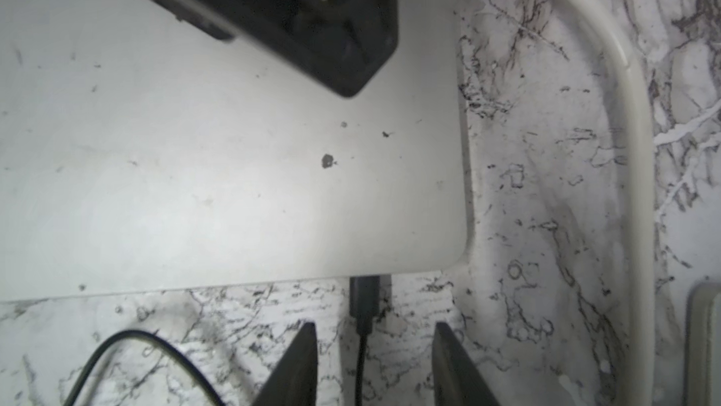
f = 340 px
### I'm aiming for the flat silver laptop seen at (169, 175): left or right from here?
Left.

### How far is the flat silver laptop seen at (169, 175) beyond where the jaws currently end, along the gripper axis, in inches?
1.0 in.

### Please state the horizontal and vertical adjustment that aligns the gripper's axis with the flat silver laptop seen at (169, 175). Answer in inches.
Left 2.5 in / up 1.5 in.

